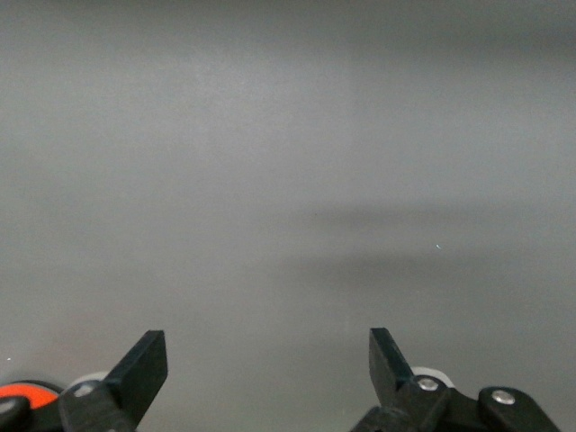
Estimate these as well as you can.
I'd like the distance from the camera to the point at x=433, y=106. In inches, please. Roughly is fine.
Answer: ~19 in
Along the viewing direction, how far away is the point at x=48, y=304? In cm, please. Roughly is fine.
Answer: ~56 cm
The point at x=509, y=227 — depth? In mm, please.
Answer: ~518 mm
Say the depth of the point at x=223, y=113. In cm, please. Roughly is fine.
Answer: ~49 cm
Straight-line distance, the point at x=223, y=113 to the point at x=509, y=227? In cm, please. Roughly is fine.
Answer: ~45 cm
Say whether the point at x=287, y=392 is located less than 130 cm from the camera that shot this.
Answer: Yep
